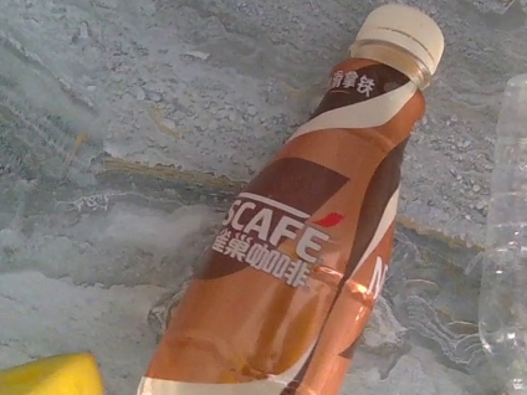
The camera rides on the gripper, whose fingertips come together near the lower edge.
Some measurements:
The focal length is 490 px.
The approach-axis offset between the TCP and the brown coffee bottle near column 293, row 308 is 1.7 inches.
